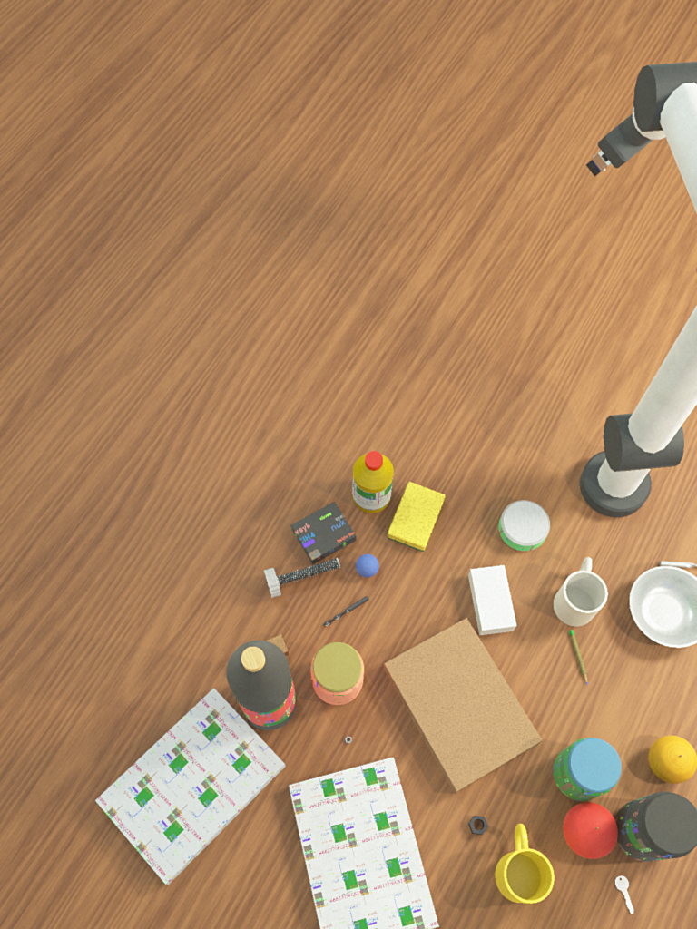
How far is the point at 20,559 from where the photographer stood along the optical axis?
1630mm

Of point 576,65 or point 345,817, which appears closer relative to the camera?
point 345,817

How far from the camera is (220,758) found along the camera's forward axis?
1465mm

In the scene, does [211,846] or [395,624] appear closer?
[211,846]

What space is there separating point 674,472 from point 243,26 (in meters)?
1.404

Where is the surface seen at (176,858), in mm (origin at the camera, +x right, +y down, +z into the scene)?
(-257, 589, 1405)

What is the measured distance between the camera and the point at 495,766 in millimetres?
1456

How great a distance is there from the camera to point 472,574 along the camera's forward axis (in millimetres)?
1585

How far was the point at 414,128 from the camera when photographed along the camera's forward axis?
2048mm

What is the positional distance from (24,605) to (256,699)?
0.525 metres

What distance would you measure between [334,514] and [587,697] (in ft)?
1.698

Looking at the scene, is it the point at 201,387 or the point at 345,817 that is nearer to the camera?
the point at 345,817

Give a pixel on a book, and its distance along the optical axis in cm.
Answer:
(190, 786), 144.8 cm

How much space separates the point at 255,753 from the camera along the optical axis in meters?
1.469

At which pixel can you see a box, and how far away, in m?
[323,532], 1.625 m

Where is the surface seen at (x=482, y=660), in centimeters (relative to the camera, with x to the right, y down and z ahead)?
(21.7, 31.8, 152.4)

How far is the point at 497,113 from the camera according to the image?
2067 mm

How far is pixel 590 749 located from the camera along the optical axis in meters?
1.393

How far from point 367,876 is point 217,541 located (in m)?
0.597
